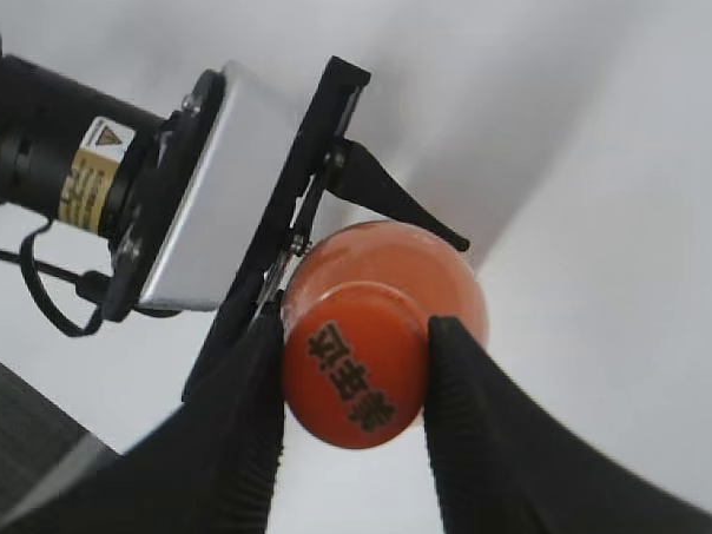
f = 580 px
Which lies at a shorter distance from the camera: the cap at (x=355, y=380) or pixel (x=19, y=421)?

the cap at (x=355, y=380)

Looking at this photo, is pixel (x=518, y=409) or pixel (x=628, y=367) farther from where the picture was taken?

pixel (x=628, y=367)

Ranking pixel (x=68, y=58) and pixel (x=216, y=248) by distance from the camera, which comes out farther?

pixel (x=68, y=58)

Estimate the camera's range to pixel (x=15, y=427). Report lengths in centimetres.

about 129.6 cm

For this image, is pixel (x=617, y=192) less than 22 cm away from the camera?

no

So how far is the cap at (x=355, y=380) from pixel (x=15, y=427) in centimetres?

about 143.8 cm

Find the real distance, not the image one, between pixel (x=19, y=421) and pixel (x=518, y=409). Report lengths in centimetres.

about 145.9 cm

